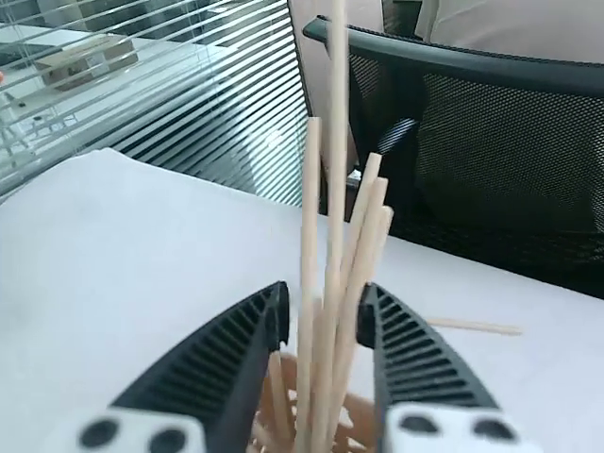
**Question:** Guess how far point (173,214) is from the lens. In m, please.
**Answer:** 0.525 m.

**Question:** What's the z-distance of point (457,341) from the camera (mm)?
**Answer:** 373 mm.

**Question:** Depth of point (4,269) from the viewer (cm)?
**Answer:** 46.5 cm.

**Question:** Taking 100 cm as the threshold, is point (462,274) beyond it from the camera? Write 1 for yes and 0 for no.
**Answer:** 0

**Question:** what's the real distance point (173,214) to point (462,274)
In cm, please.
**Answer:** 34.3 cm.

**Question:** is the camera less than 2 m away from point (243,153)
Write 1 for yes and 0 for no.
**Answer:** 1

